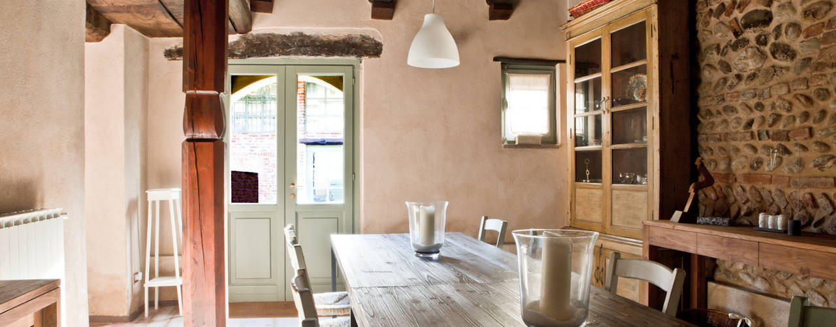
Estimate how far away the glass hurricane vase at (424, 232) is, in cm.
241.0
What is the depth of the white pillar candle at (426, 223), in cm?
239.6
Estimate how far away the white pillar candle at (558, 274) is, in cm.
123.6
